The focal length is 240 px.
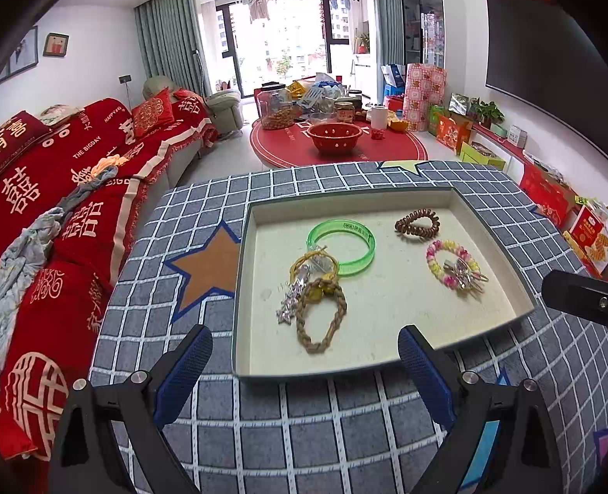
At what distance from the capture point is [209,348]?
0.104 meters

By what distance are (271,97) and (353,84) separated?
3648mm

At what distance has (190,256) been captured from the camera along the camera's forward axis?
0.287 metres

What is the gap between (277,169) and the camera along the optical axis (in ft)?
1.409

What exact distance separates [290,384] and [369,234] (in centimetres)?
17.7

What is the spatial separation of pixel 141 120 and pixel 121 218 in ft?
4.464

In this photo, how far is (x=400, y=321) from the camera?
0.198 m

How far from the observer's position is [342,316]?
20.8 cm

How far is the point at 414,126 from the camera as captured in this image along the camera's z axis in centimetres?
211.8

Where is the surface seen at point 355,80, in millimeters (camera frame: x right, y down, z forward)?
(930, -3099, 3584)

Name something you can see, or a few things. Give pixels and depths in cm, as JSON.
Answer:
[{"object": "silver star charm", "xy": [289, 309], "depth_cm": 21.3}, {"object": "tray", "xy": [240, 289], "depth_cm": 20.8}]

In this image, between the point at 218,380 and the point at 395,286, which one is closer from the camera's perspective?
the point at 218,380

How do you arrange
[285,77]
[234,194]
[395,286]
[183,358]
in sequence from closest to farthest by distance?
[183,358] < [395,286] < [234,194] < [285,77]

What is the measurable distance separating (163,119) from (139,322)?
6.437 ft

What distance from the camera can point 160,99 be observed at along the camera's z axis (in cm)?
146.3

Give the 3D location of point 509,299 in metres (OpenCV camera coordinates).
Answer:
(0.233, 0.055, 0.192)

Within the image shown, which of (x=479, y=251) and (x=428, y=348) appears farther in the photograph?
(x=479, y=251)

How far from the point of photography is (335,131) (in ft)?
2.586
